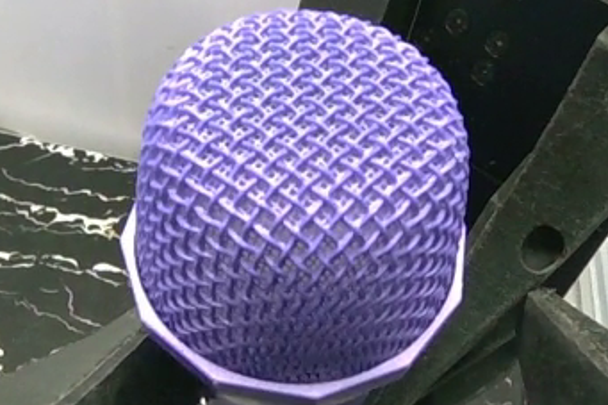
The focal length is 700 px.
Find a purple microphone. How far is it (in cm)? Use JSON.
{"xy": [295, 234], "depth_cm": 7.7}
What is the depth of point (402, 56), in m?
0.090
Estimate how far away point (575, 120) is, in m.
0.131
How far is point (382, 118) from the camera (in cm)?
8.4
